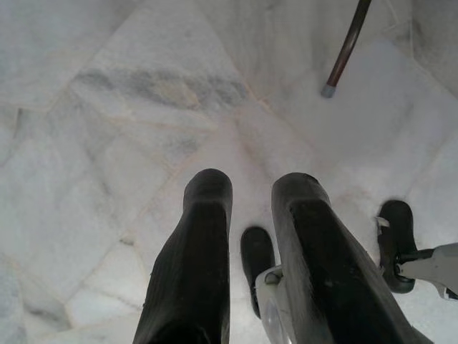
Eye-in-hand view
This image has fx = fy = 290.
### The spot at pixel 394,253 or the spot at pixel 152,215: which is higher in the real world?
the spot at pixel 394,253

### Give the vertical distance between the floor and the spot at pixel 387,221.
1.6 centimeters

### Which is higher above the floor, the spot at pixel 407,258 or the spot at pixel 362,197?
the spot at pixel 407,258

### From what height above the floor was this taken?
62.5 centimeters

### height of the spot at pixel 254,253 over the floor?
3.6 centimeters

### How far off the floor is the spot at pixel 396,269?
5.5 centimeters

